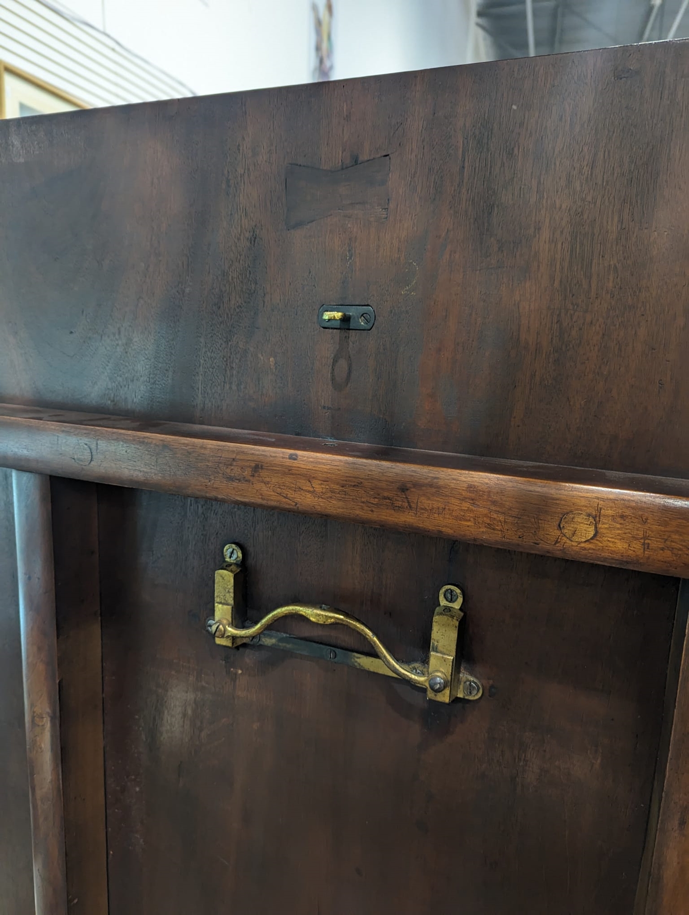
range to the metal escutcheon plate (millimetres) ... 359
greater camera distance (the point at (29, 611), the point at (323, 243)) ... point at (29, 611)
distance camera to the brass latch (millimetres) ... 363
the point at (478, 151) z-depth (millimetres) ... 324
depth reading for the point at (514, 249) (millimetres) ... 326
